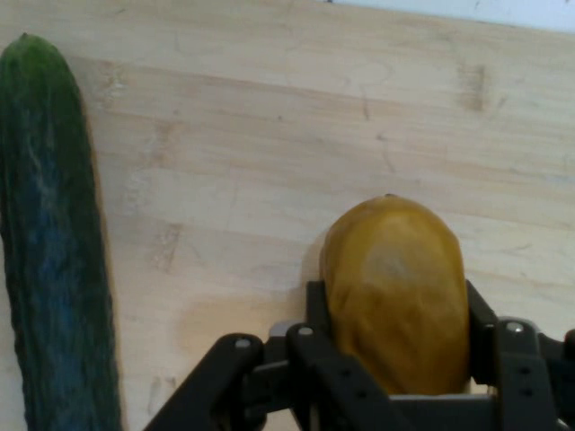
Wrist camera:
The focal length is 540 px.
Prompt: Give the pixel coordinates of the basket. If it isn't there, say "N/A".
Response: N/A

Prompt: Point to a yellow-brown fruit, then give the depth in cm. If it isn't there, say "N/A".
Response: column 396, row 292, 15 centimetres

